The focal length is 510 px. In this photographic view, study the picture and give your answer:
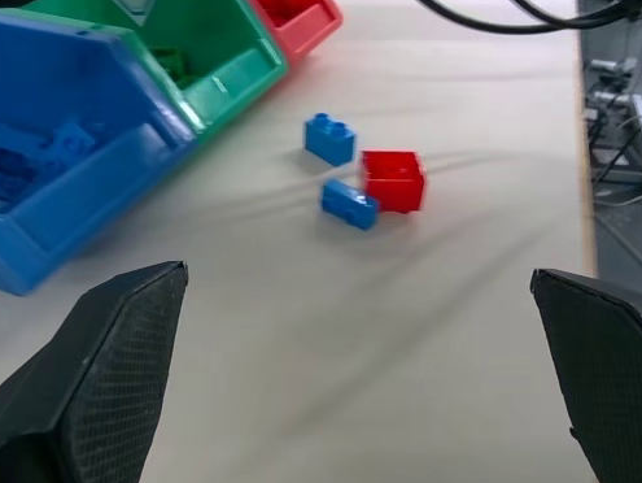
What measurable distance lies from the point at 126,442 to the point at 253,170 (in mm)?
248

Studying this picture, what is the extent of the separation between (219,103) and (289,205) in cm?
7.8

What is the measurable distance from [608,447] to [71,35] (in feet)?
0.900

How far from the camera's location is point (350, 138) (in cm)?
30.9

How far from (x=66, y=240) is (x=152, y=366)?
153mm

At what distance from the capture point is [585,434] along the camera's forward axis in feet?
0.265

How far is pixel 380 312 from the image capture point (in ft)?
0.719

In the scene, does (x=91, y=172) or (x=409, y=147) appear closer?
(x=91, y=172)

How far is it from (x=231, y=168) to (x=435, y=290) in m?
0.146

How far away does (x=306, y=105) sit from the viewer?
375 mm

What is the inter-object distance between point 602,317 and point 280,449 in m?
0.120

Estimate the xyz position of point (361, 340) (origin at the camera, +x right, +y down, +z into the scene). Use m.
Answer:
(0.016, 0.040, 0.206)

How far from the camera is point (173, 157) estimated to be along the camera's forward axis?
0.260m

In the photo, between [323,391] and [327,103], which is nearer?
[323,391]

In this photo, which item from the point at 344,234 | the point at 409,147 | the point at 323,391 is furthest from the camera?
the point at 409,147

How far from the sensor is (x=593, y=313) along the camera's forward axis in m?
0.081

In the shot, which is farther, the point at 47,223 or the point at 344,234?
the point at 344,234

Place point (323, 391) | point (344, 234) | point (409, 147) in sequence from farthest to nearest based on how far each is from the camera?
point (409, 147), point (344, 234), point (323, 391)

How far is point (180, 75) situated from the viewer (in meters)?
0.375

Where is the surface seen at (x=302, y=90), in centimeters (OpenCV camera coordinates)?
(-1.4, -11.7, 39.6)

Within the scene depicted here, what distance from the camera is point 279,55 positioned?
14.03 inches

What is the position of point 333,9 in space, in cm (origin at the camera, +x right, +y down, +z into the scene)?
(1.1, -20.0, 44.0)

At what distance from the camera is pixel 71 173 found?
0.220m
